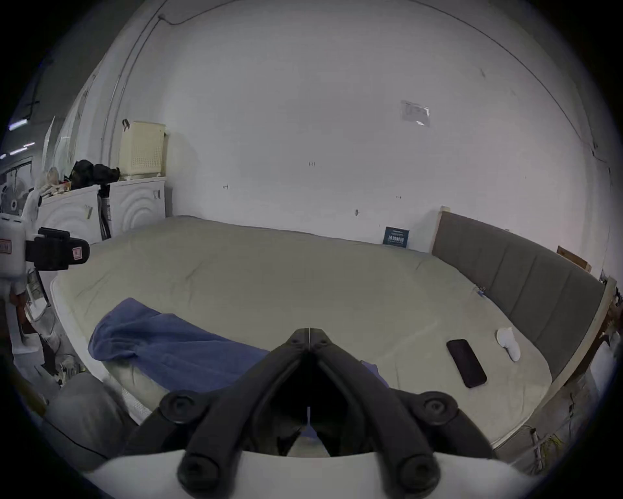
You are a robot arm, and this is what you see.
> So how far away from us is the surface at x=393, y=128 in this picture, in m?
~0.983 meters
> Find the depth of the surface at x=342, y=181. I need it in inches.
~45.2 inches
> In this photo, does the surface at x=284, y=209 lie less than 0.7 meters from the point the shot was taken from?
no
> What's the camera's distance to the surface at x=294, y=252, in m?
~0.846 meters
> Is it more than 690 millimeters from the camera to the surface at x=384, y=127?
yes
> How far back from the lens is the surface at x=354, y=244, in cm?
~108.6 centimeters
